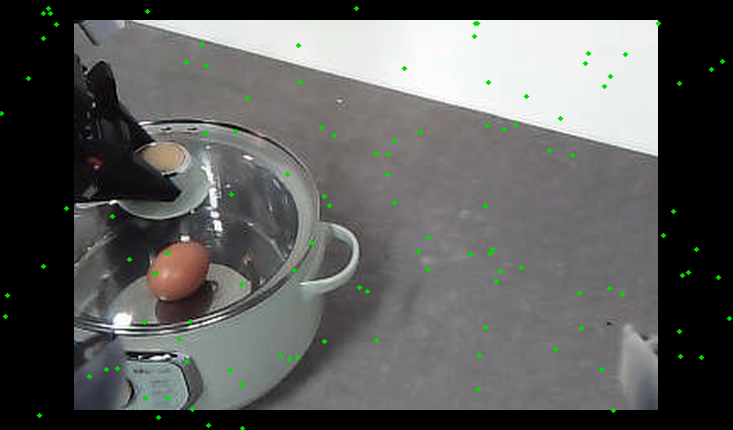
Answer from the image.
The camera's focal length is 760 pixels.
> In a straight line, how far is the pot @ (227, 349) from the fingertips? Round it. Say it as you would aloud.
Forty-four centimetres
